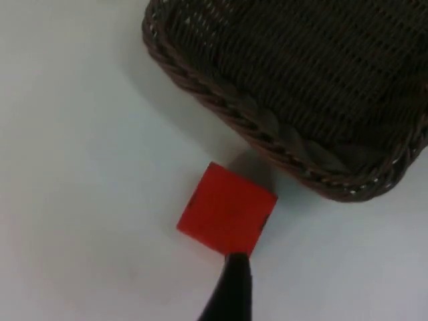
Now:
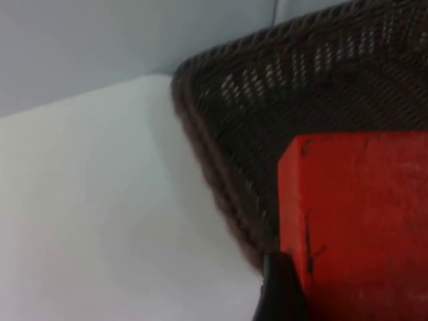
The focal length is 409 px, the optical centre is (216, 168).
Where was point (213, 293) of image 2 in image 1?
[97, 19]
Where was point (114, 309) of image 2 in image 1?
[16, 60]
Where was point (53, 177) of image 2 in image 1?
out of view
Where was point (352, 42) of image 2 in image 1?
out of view
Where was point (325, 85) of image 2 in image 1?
out of view
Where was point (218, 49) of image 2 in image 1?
out of view
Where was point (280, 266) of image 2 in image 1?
on the gripper
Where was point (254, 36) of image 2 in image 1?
out of view
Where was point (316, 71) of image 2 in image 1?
out of view
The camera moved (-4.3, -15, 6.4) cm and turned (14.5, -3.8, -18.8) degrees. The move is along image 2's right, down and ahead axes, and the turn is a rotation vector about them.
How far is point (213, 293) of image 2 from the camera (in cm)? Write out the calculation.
Match in image 1: (97, 19)
Lens distortion: small
With the camera's turn undone = (97, 19) rotated by (-14.5, 3.8, 18.8) degrees = (166, 105)
Shift in y = 105 - 293 = -188 px
Pixels from centre = 105 - 168 = -63 px
Depth = (focal length × move down - pixels from centre × move ahead) / shift = (409 × (-15) - (-63) × 6.4) / (-188) = (-6135 - (-403.2)) / (-188) = -5731.8 / (-188) = 30.5 cm
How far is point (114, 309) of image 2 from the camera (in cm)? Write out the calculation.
Match in image 1: (16, 60)
Lens distortion: small
With the camera's turn undone = (16, 60) rotated by (-14.5, 3.8, 18.8) degrees = (83, 116)
Shift in y = 116 - 309 = -193 px
Pixels from centre = 116 - 168 = -52 px
Depth = (focal length × move down - pixels from centre × move ahead) / shift = (409 × (-15) - (-52) × 6.4) / (-193) = (-6135 - (-332.8)) / (-193) = -5802.2 / (-193) = 30.1 cm
